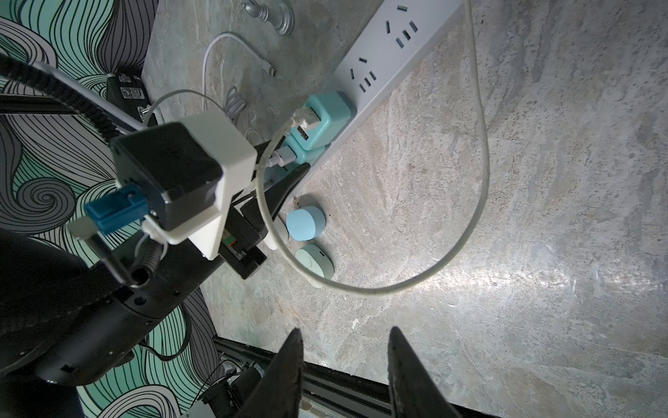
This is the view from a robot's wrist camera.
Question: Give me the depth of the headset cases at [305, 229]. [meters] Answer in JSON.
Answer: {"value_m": 0.308}

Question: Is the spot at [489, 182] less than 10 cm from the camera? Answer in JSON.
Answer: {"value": false}

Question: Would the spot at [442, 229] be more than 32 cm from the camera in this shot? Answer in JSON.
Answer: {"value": false}

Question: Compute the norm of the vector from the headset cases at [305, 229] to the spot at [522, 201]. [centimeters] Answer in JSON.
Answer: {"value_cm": 22.7}

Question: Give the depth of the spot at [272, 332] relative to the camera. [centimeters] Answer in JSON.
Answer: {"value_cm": 49.4}

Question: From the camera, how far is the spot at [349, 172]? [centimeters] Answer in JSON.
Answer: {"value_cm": 27.6}

